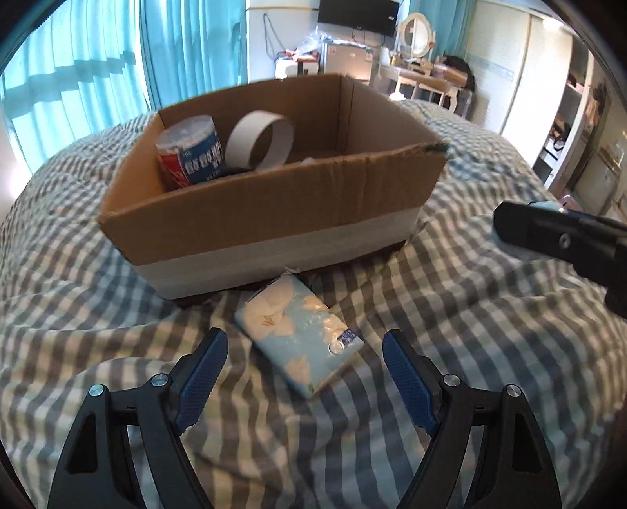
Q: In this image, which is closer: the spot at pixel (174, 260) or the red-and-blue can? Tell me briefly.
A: That would be the spot at pixel (174, 260).
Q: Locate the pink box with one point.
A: No pink box in view, so I can't say.
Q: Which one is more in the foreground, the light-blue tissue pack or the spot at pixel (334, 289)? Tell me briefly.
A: The light-blue tissue pack, it seems.
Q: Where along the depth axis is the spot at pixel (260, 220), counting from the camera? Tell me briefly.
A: 4.8 inches, roughly.
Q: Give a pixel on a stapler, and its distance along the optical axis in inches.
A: I can't see the stapler here.
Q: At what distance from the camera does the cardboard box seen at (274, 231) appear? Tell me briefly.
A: It's 5.2 inches away.
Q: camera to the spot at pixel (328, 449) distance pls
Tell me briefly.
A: That's 4.5 inches.
